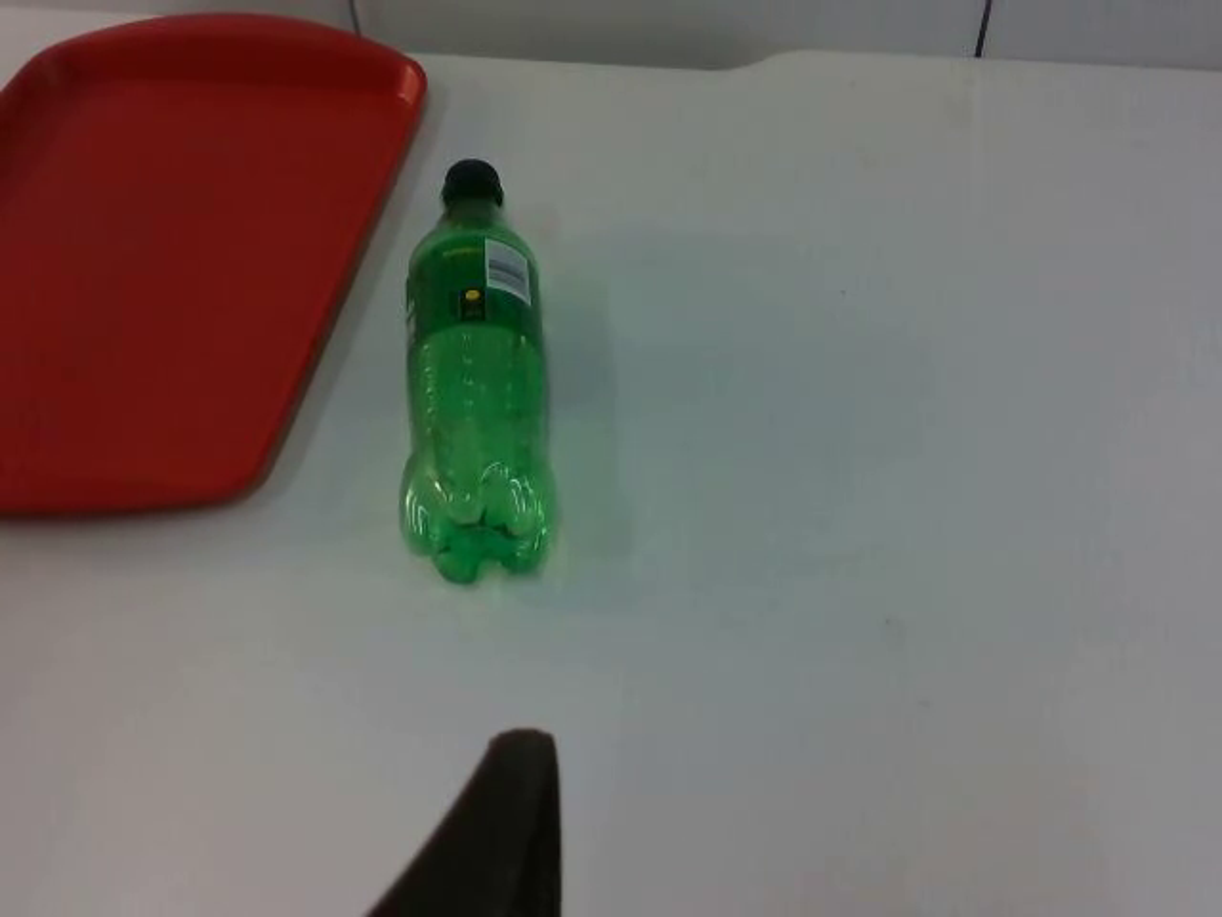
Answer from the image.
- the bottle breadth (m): 0.06
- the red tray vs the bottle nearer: bottle
